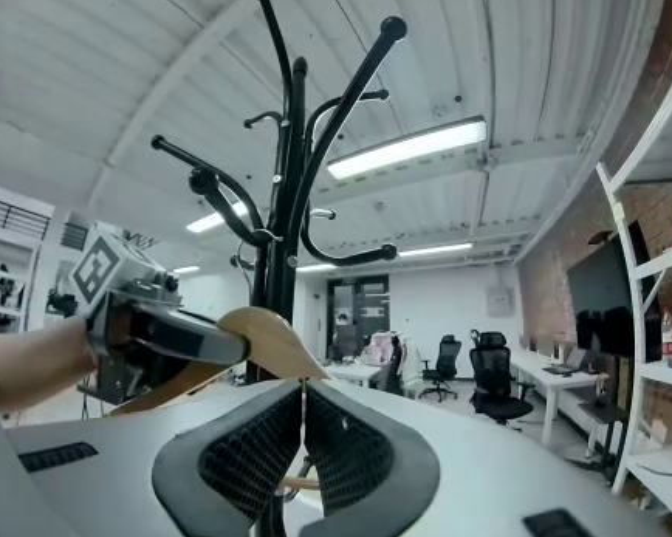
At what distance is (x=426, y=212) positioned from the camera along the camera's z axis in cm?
342.2

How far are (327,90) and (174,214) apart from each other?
3151 millimetres

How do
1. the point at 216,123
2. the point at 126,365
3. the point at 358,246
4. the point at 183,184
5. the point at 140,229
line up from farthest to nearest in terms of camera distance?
the point at 358,246 > the point at 140,229 > the point at 183,184 > the point at 216,123 > the point at 126,365

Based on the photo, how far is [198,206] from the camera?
3042 mm

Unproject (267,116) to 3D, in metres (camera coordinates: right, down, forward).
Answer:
(-0.119, -0.281, 0.371)

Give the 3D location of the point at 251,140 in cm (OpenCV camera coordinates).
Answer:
(-75.7, -120.8, 191.4)

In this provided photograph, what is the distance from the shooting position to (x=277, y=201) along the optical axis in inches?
10.02

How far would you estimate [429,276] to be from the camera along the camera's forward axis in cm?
502.7

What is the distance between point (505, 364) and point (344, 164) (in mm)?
2676

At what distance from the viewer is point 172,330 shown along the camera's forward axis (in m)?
0.140

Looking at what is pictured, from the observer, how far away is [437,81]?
4.505 feet

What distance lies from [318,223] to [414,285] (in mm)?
2646

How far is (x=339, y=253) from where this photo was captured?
192.76 inches

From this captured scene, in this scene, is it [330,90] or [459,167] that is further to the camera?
[459,167]

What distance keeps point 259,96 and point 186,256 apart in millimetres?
4098

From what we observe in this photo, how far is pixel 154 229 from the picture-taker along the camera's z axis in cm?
330.7

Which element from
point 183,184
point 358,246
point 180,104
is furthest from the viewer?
point 358,246

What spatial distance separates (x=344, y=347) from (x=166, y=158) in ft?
10.455

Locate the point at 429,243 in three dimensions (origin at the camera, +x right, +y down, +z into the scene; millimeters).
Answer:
(1683, -438, 4120)

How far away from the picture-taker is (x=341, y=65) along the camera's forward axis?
1.289 metres

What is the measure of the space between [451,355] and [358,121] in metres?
3.999

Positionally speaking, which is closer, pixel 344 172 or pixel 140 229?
pixel 344 172

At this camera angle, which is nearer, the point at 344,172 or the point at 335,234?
the point at 344,172
